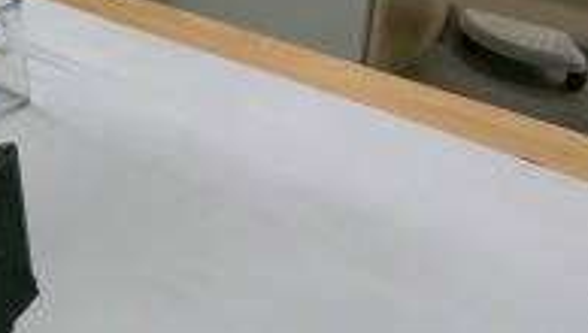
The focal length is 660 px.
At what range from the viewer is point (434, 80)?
1.887 m

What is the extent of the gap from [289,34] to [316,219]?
4.621 ft

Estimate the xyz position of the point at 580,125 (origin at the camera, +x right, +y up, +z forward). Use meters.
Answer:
(0.733, 0.108, 1.726)

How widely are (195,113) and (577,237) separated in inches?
9.56

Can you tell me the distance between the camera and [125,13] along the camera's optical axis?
0.622 metres

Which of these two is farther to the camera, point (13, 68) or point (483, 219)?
point (13, 68)

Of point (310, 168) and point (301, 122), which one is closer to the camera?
point (310, 168)

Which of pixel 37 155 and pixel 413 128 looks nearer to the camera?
pixel 37 155

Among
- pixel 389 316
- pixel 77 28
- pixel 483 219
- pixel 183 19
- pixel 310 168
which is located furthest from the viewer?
pixel 183 19

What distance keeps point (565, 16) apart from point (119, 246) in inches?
51.33

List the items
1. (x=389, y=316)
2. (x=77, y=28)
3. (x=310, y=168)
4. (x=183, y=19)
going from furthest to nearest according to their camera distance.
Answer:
(x=183, y=19) → (x=77, y=28) → (x=310, y=168) → (x=389, y=316)

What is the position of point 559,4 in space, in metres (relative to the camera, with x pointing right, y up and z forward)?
(0.555, 0.342, 1.393)

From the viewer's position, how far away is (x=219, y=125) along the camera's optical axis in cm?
43.1

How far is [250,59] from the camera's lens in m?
0.560

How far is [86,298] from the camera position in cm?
30.1

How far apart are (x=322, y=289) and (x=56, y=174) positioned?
0.171 m

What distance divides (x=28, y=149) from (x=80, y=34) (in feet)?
0.562

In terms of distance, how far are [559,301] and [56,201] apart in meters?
0.262

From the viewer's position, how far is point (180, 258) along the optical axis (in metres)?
0.327

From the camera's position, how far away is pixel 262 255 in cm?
33.4

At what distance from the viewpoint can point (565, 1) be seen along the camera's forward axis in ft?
4.539

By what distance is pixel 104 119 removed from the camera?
1.404 ft

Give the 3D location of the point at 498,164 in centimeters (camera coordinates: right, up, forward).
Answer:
(12.6, 0.2, 41.5)
